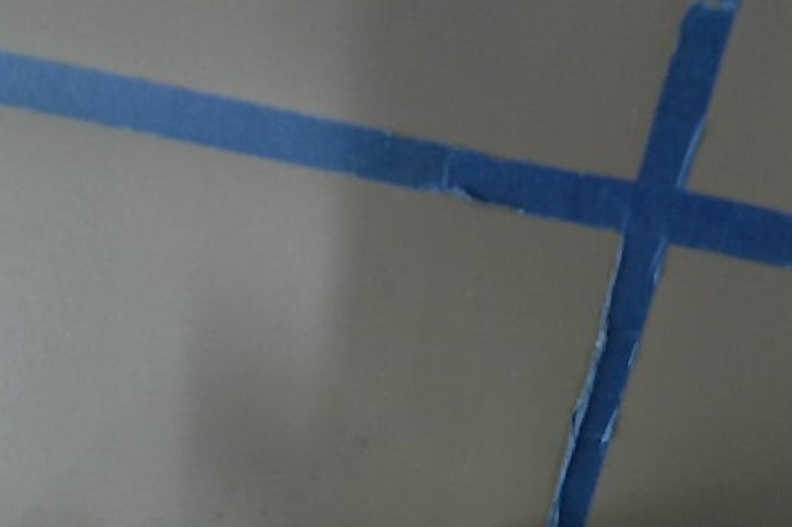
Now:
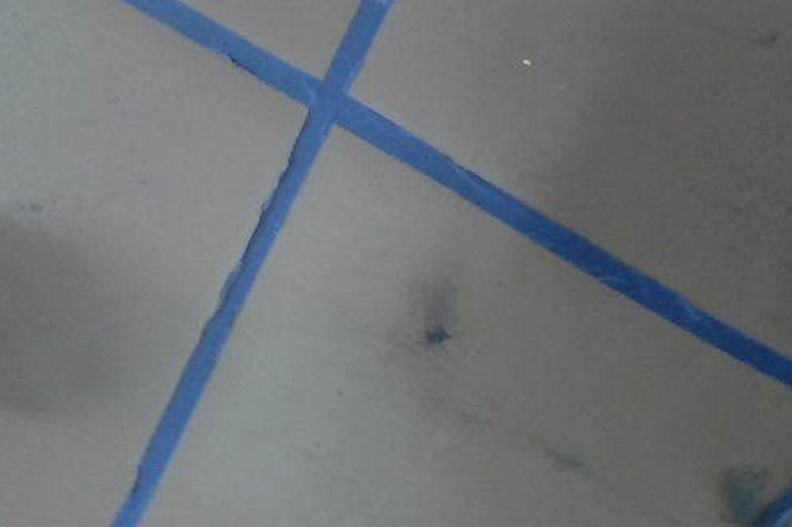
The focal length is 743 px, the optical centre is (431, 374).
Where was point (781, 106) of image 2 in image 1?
out of view
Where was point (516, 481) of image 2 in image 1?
out of view
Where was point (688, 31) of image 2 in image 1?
out of view
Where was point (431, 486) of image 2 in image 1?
out of view
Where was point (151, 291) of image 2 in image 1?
out of view
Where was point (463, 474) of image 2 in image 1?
out of view
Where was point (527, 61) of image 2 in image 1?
out of view
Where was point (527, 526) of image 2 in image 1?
out of view
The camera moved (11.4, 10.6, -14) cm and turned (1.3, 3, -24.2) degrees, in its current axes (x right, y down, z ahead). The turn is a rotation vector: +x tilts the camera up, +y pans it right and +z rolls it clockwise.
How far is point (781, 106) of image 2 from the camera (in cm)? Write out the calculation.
Same point in image 1: out of view, so can't triangulate
Estimated depth: about 28.7 cm
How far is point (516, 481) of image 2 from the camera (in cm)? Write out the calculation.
Same point in image 1: out of view, so can't triangulate
Estimated depth: about 33.2 cm
